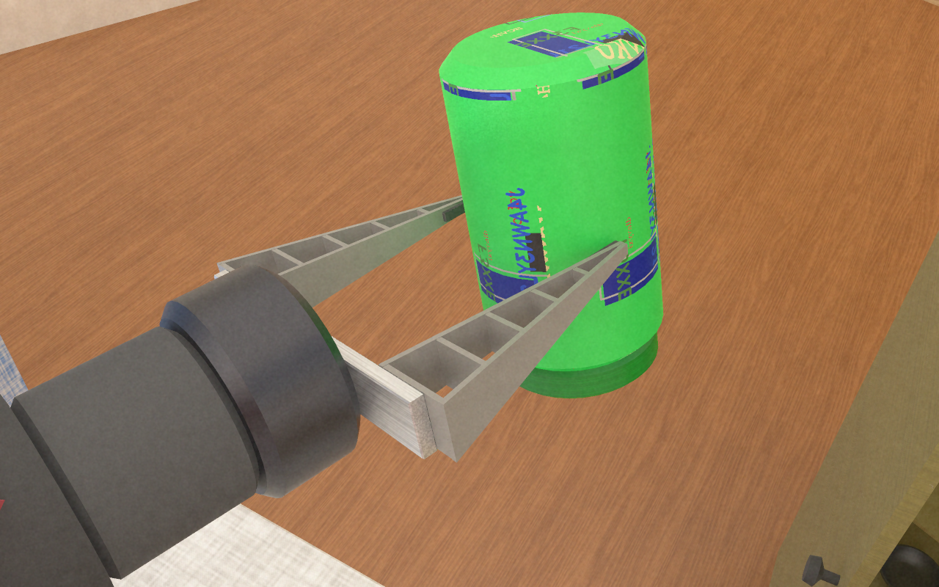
I'm wondering how far pixel (488,283) is from the jar @ (562,182).
about 6.3 cm
Say the depth of the jar @ (562,182).
about 32.1 cm
For pixel (665,209) and pixel (511,169), whose distance to the camera is larger?
pixel (665,209)
I'm checking: pixel (556,150) further than 20 cm from the camera? (yes/no)
yes
At what distance from the camera does pixel (488,283) appear?
about 36.5 cm
which of pixel (619,152) and pixel (227,431) does the camera see from farther away
pixel (619,152)
